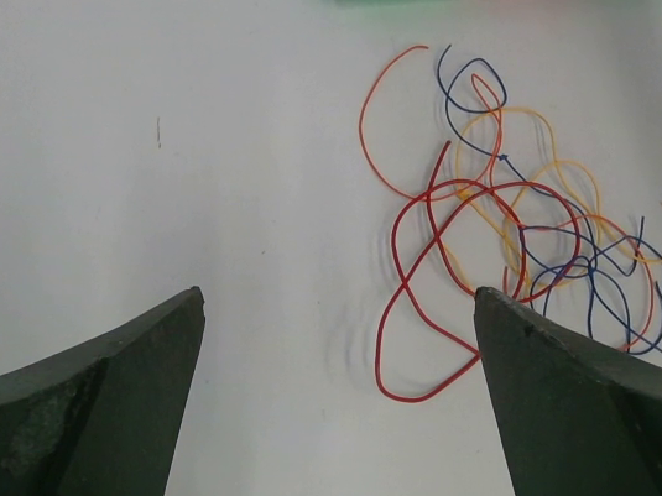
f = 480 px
Q1. Give the 3D distance separating the surface at (x=402, y=71) and the surface at (x=510, y=346). Give it in mm. Just the number.
A1. 340

Q2. How far away does the surface at (x=402, y=71) sit from the point where this was shot, in mm? Just the number.
A2. 407

Q3. Estimate, in the real 3D scene, the distance from the surface at (x=212, y=355) to the surface at (x=22, y=265). Give it in mm. Just the number.
A3. 148

